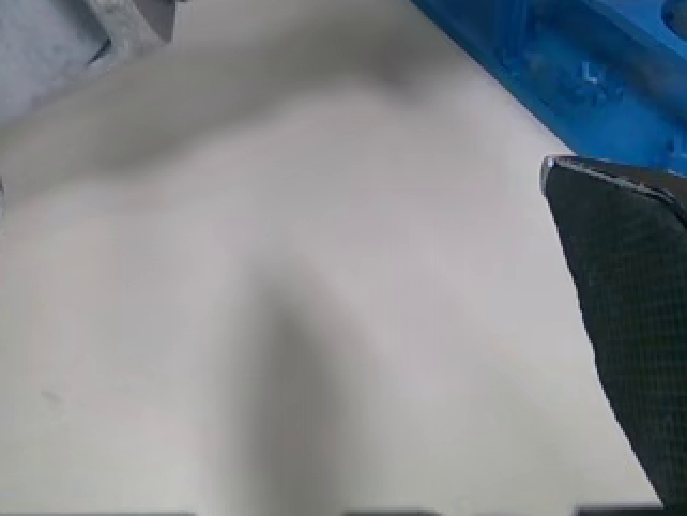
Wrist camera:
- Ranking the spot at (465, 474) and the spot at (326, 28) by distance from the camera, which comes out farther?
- I think the spot at (326, 28).
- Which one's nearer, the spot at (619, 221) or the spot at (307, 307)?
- The spot at (619, 221) sits closer.
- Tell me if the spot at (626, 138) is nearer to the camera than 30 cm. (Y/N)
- Y.
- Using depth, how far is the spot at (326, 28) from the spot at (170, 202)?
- That's roughly 8.6 cm.
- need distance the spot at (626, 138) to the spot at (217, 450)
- Around 12.3 cm.
